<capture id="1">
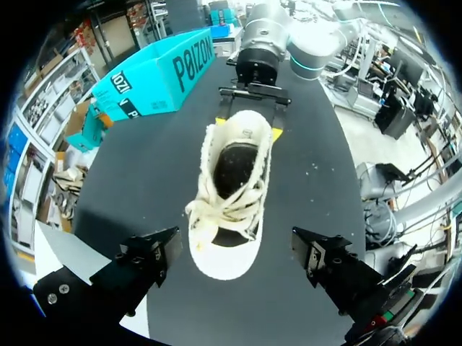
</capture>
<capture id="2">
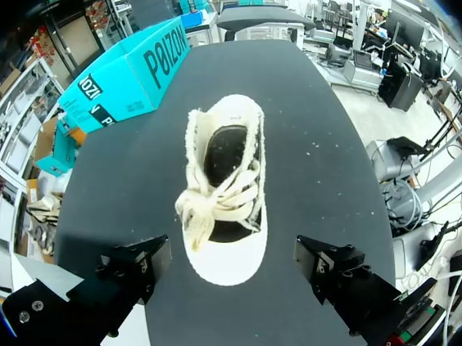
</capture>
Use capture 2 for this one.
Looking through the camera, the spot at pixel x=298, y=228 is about 8 inches away.
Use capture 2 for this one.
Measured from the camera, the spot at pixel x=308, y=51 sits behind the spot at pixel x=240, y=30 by 35 inches.
